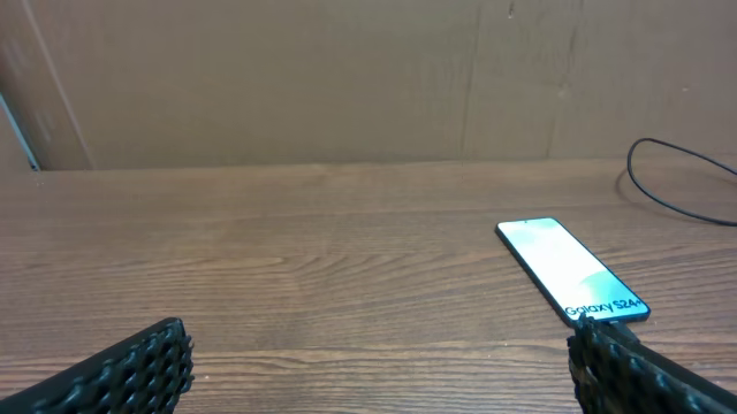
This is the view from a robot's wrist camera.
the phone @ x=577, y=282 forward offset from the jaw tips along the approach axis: 21.1 cm
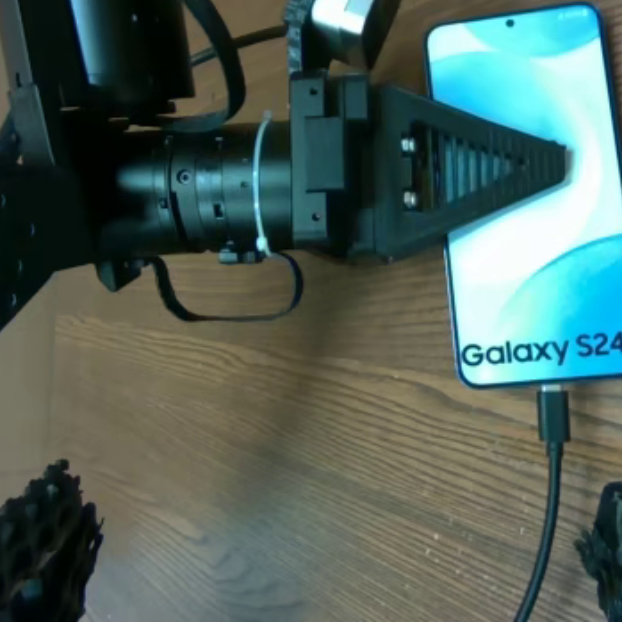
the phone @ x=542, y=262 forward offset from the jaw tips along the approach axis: 15.7 cm
